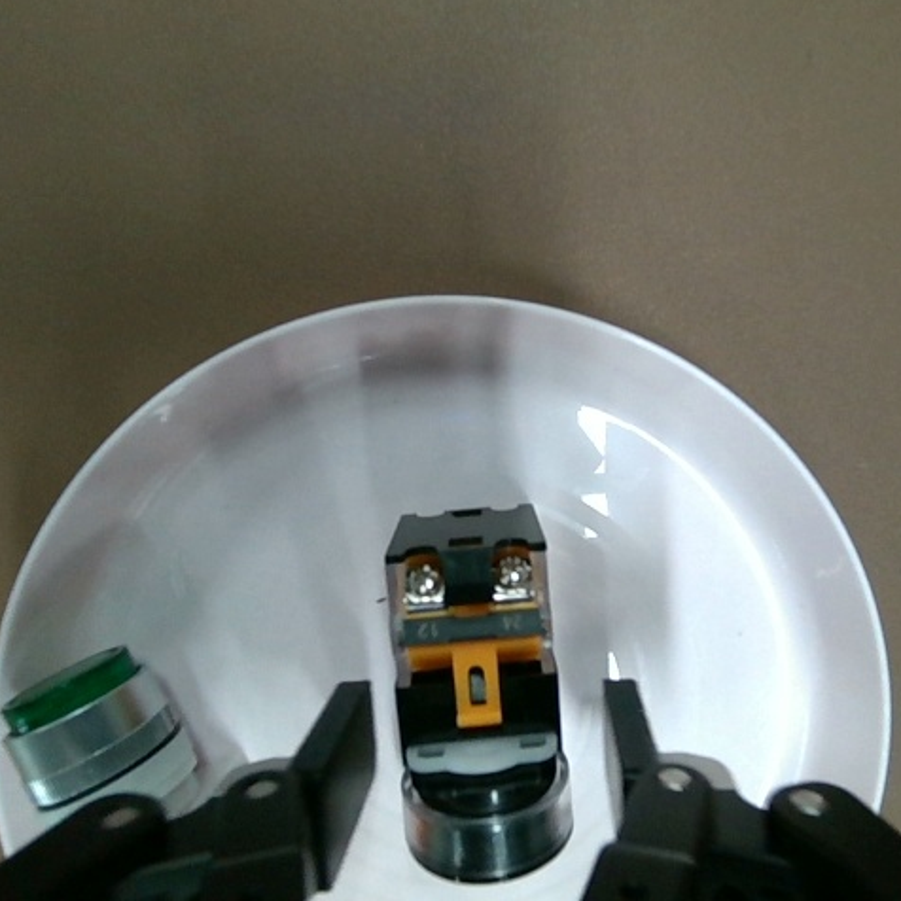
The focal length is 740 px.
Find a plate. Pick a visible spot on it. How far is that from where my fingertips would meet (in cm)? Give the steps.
Where the fingertips would meet: at (486, 716), depth ~ 16.4 cm
Plate: at (216, 540), depth ~ 15.2 cm
Ahead = object depth - fingertip depth = 15.2 - 16.4 = -1.2 cm
Right of the fingertips ~ -5.5 cm
Down from the fingertips ~ -4.1 cm
Total distance = sqrt(ahead**2 + right**2 + down**2) = sqrt((-1.2)**2 + (-5.5)**2 + (-4.1)**2) = 7.0 cm
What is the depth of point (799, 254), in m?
0.162
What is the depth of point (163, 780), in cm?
14.2
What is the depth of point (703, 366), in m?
0.163
